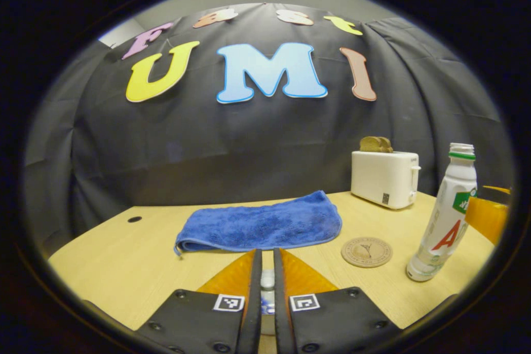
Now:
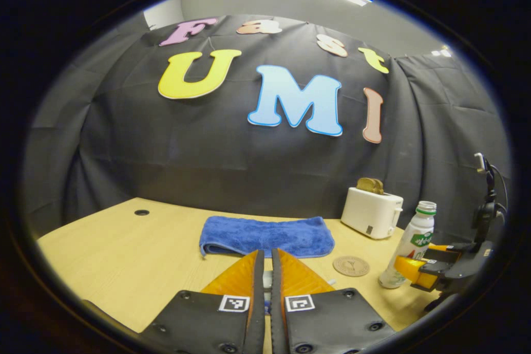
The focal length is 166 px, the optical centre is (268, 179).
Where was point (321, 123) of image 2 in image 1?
[301, 86]
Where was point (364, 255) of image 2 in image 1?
[384, 234]
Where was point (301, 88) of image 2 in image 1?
[269, 57]
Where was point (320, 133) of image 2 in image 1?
[301, 97]
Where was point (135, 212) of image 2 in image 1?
[128, 220]
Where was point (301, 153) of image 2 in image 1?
[286, 123]
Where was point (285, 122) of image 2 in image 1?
[259, 93]
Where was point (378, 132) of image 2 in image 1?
[370, 89]
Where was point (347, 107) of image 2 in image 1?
[327, 67]
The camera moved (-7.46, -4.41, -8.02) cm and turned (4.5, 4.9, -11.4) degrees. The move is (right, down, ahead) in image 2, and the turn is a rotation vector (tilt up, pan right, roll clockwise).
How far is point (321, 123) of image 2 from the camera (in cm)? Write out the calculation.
Same point in image 1: (301, 86)
Lens distortion: too large to triangulate
Estimated depth ≈ 59.1 cm
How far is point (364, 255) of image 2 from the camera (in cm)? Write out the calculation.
Same point in image 1: (384, 234)
Lens distortion: too large to triangulate
Estimated depth ≈ 33.5 cm
